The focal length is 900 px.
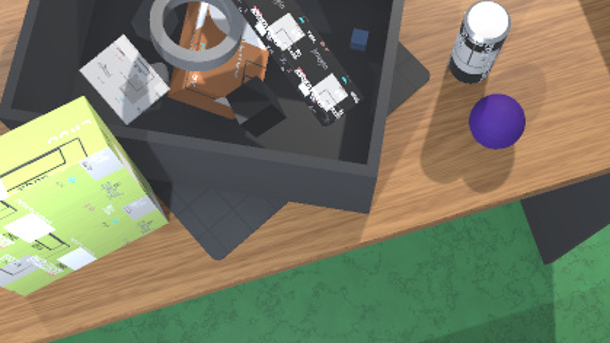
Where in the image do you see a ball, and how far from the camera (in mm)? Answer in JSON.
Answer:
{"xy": [497, 121], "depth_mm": 1035}

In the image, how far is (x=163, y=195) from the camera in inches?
42.68

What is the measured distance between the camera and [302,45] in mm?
978

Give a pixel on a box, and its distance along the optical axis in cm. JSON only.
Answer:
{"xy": [124, 79], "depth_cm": 102.9}

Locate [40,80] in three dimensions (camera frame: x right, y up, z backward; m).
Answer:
(-0.297, 0.102, -1.008)

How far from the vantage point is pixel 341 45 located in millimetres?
1131

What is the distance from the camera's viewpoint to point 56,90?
106.4 centimetres

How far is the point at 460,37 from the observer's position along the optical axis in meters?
1.02

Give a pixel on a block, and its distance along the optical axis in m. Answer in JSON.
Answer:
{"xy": [255, 106], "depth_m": 1.003}

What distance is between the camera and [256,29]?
39.00 inches

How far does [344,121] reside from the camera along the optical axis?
1.10 m

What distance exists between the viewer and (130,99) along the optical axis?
103.1 cm
